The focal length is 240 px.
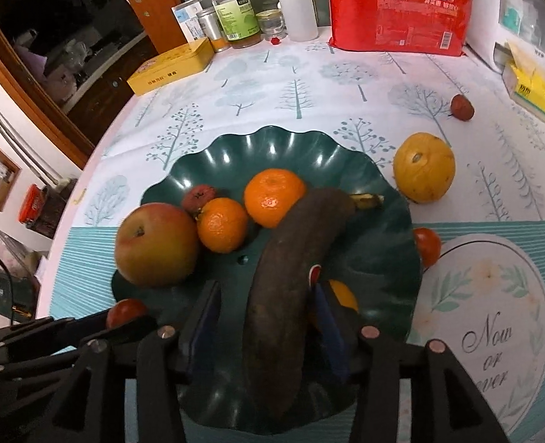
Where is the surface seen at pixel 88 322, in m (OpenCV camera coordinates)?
(-0.122, 0.067, 0.112)

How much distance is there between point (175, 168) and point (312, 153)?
131 millimetres

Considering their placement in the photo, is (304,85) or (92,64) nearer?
(304,85)

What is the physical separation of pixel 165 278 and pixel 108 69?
60.51 inches

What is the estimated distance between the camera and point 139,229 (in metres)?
0.146

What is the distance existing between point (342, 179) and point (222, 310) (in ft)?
0.450

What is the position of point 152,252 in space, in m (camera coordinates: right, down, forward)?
(-0.077, 0.020, 0.139)

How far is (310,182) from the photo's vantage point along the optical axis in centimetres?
19.7

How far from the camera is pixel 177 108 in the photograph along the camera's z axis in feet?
1.069

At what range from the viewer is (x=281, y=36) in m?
0.387

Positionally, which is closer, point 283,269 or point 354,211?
point 283,269

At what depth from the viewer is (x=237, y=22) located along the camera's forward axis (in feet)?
1.138

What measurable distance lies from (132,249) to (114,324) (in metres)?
0.053

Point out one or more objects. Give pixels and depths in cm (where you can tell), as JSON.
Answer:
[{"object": "small red fruit", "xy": [197, 195], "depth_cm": 18.6}, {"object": "yellow tissue pack", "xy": [533, 92]}, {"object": "little red fruit", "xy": [462, 107]}, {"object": "brown banana", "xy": [297, 252], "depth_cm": 12.0}, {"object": "plate", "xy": [273, 147], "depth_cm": 20.9}, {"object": "small tomato", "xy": [427, 246], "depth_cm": 13.5}]

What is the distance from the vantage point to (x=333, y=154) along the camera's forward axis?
18.8 centimetres

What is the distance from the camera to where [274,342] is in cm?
9.8

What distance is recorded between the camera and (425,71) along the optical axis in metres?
0.259

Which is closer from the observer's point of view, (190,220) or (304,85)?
(190,220)
